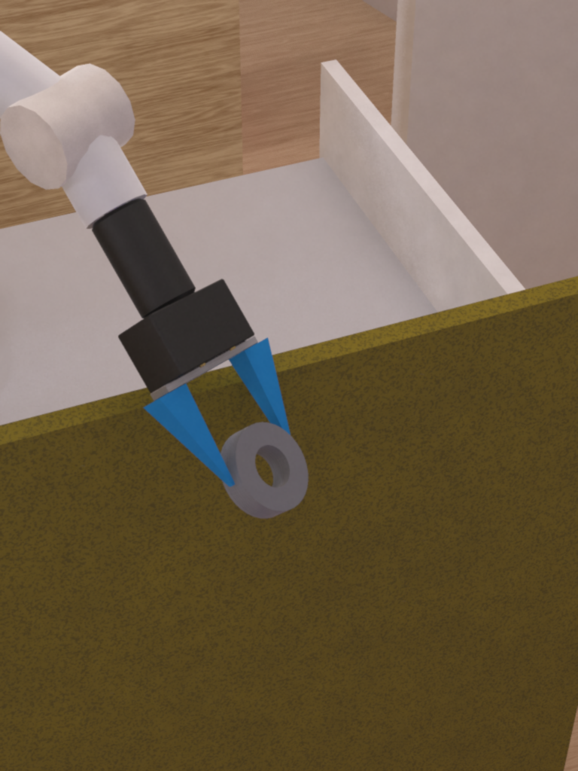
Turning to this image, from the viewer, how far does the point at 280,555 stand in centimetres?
127.0

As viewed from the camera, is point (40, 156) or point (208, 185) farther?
point (208, 185)

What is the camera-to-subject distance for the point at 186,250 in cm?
175.1

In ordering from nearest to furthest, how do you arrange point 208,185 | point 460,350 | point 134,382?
point 460,350
point 134,382
point 208,185

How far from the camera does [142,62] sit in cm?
212.8

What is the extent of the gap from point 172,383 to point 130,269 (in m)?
0.088

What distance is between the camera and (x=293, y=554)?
50.25 inches

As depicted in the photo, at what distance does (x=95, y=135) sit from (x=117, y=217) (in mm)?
59

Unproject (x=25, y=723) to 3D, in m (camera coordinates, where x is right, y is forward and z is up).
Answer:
(-0.226, 1.285, -0.290)

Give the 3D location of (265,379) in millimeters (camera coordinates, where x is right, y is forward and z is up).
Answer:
(-17, 1104, 4)

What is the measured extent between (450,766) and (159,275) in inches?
30.61

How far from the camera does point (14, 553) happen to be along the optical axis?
114.8cm

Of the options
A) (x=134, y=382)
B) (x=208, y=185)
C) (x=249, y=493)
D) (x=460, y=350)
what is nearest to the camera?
(x=249, y=493)

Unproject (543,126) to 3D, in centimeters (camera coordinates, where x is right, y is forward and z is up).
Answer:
(38.9, 229.1, 39.6)

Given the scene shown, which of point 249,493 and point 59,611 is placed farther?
point 59,611

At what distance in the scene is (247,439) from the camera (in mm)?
1069

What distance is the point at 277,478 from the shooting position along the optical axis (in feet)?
3.590

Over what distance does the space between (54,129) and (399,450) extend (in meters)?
0.402

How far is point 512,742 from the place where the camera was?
162.3 centimetres

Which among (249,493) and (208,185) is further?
(208,185)

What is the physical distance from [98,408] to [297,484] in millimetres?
157

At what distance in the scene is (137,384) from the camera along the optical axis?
1.578 m

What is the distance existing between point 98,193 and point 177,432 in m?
0.176
